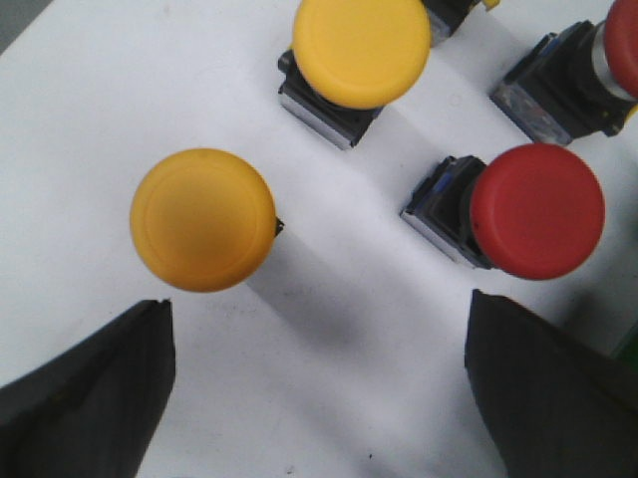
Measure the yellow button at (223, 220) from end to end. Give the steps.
Real size ≈ 3.8 cm
Edges: (131, 220), (275, 220)
Size in the image = 275 − 131 = 144 px
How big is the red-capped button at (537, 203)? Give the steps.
Real size ≈ 3.9 cm
Edges: (537, 143), (537, 279)
Size in the image = 279 − 143 = 136 px
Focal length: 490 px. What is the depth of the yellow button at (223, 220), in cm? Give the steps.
Depth = focal length × real size ÷ size in the image = 490 × 3.8 ÷ 144 = 12.9 cm
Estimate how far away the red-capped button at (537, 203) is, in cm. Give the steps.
Depth = focal length × real size ÷ size in the image = 490 × 3.9 ÷ 136 = 14.1 cm
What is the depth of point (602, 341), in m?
0.22
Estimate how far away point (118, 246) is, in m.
0.20
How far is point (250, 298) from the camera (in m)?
0.21
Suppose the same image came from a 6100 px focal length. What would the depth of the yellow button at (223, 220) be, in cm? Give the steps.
Depth = focal length × real size ÷ size in the image = 6100 × 3.8 ÷ 144 = 161.0 cm
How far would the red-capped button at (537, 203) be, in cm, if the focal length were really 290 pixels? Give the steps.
Depth = focal length × real size ÷ size in the image = 290 × 3.9 ÷ 136 = 8.3 cm
